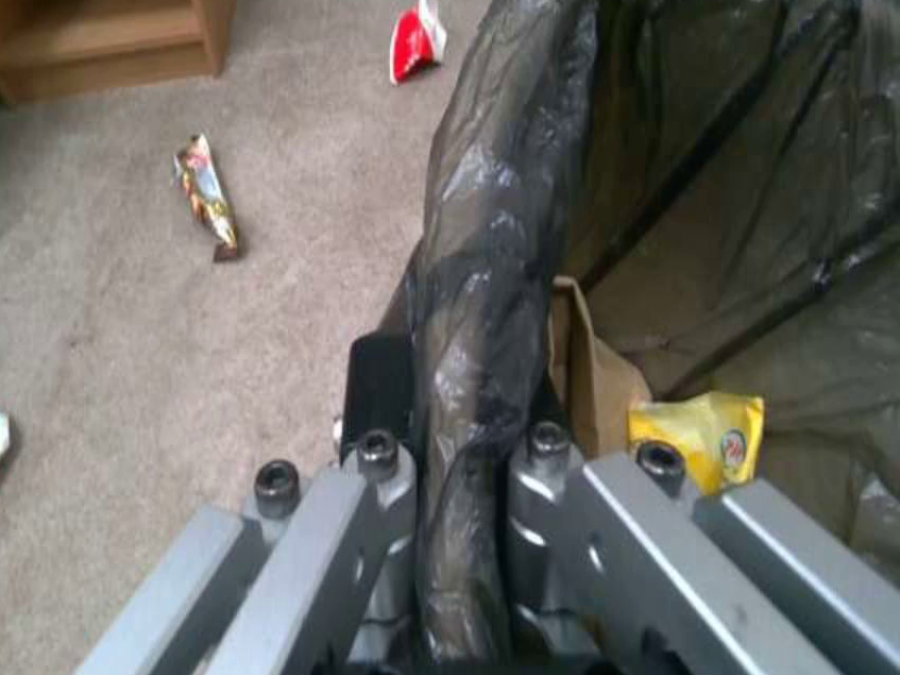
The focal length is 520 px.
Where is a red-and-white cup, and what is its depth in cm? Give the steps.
Pixel: (418, 33)
Edges: (393, 35), (448, 38)
Apparent size = √((448 - 393)² + (38 - 35)²) = 55 px
Real size ≈ 9.7 cm
Depth = focal length × real size / apparent size = 520 × 9.7 / 55 = 91.7 cm
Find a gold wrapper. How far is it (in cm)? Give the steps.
Pixel: (210, 196)
Edges: (187, 144), (226, 258)
Apparent size = √((226 - 187)² + (258 - 144)²) = 120 px
Real size ≈ 17.5 cm
Depth = focal length × real size / apparent size = 520 × 17.5 / 120 = 75.8 cm
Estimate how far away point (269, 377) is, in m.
0.616
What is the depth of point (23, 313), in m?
0.693
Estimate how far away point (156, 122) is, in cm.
88.8
